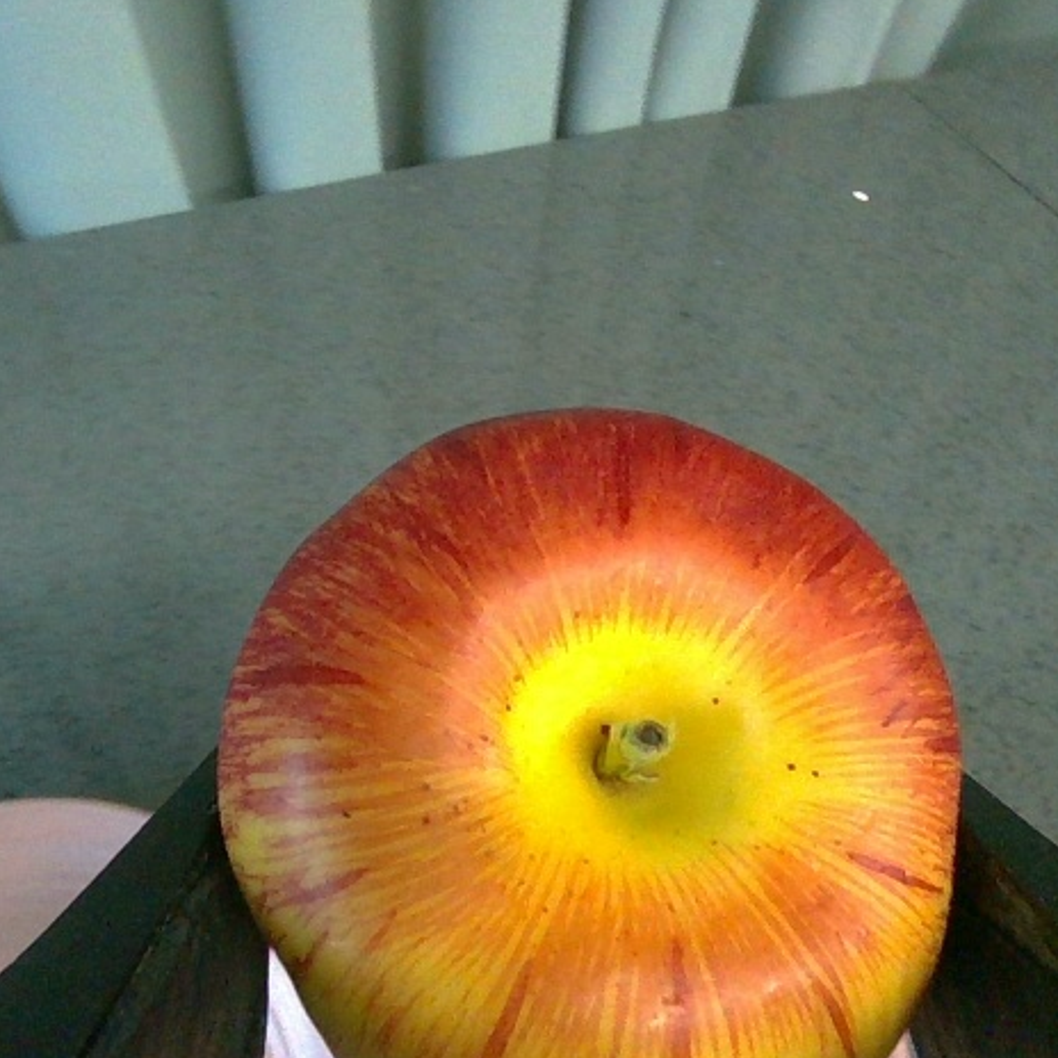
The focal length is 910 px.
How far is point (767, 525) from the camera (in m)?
0.078
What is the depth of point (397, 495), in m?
0.081
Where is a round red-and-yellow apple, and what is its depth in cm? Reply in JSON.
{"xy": [593, 749], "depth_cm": 7.5}
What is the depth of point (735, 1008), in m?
0.065
